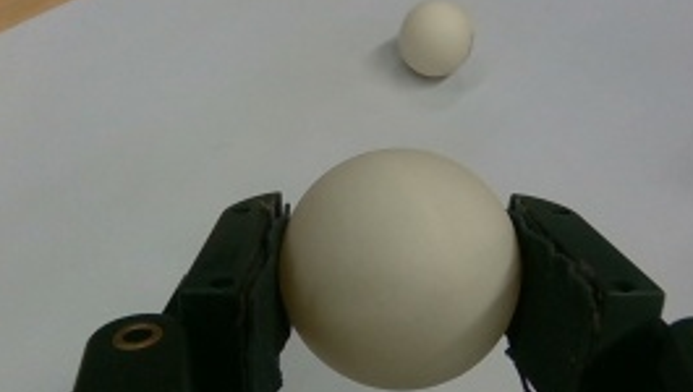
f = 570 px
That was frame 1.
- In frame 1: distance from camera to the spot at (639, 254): 26.9 centimeters
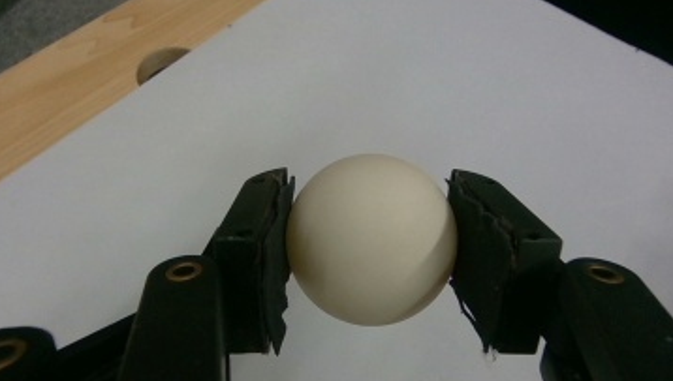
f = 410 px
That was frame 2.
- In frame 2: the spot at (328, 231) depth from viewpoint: 9.0 centimeters
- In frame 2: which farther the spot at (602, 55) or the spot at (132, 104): the spot at (602, 55)
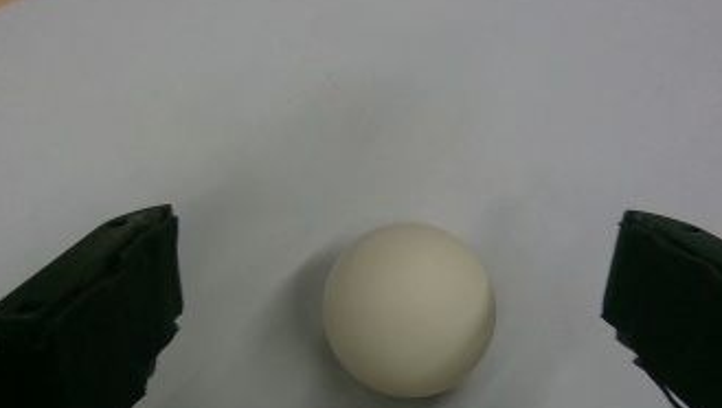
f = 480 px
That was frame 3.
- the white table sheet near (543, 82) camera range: 17.8 centimeters
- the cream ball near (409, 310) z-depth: 9.7 centimeters
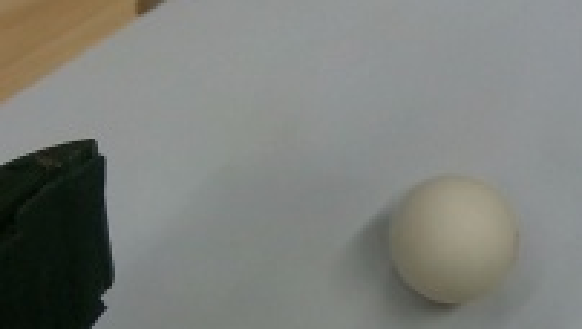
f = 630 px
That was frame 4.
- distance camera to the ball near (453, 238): 17.9 centimeters
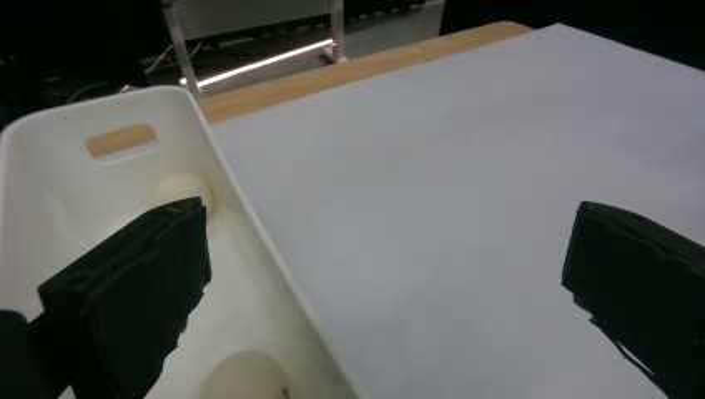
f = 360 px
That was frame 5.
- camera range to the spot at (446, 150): 34.6 centimeters
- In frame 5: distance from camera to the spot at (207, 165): 25.8 centimeters
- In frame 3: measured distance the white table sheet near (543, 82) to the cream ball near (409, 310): 11.9 centimeters
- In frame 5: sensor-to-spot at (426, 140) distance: 35.8 centimeters
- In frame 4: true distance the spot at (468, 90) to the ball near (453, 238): 9.4 centimeters
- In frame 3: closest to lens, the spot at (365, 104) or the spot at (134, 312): the spot at (134, 312)
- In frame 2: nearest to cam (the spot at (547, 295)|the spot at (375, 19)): the spot at (547, 295)
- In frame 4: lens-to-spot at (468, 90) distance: 25.3 centimeters
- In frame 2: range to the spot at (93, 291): 20.0 centimeters
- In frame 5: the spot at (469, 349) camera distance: 20.9 centimeters
